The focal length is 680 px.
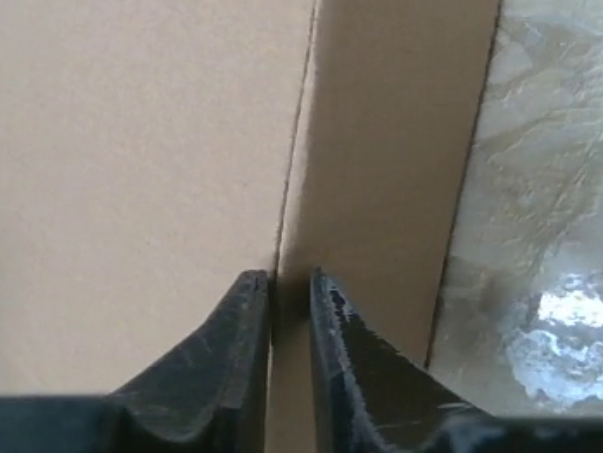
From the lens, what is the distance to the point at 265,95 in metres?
0.140

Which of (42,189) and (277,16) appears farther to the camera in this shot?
(42,189)

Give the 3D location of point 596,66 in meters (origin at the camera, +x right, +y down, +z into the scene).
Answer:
(0.067, -0.036, 0.153)

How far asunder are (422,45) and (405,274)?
2.28 inches

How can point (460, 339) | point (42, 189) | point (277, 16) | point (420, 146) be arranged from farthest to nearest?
point (42, 189)
point (460, 339)
point (420, 146)
point (277, 16)

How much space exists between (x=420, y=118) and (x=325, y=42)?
37mm

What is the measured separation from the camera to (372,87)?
0.467 feet

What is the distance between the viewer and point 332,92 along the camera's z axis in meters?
0.135

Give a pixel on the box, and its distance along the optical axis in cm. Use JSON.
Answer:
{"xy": [111, 75], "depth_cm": 18.1}

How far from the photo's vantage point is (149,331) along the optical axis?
0.183m

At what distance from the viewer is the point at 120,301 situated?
0.191 m

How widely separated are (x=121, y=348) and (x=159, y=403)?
0.122 m

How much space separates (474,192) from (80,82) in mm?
115

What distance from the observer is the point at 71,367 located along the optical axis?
8.64 inches

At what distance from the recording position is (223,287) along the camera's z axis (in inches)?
6.19

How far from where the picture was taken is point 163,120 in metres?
0.167

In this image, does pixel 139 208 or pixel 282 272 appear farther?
pixel 139 208

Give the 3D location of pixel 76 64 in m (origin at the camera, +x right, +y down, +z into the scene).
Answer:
(-0.065, -0.047, 0.194)
